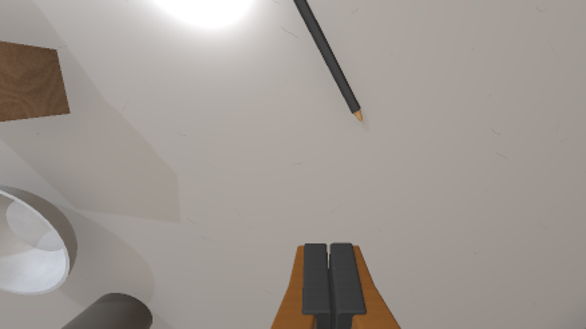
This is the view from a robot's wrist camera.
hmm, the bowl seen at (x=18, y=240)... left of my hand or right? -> left
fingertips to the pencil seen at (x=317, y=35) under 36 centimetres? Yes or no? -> yes
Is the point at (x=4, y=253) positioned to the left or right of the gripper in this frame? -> left
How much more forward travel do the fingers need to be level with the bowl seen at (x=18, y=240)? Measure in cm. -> 11.3 centimetres
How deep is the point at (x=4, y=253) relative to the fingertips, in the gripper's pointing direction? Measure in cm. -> 10.4 centimetres
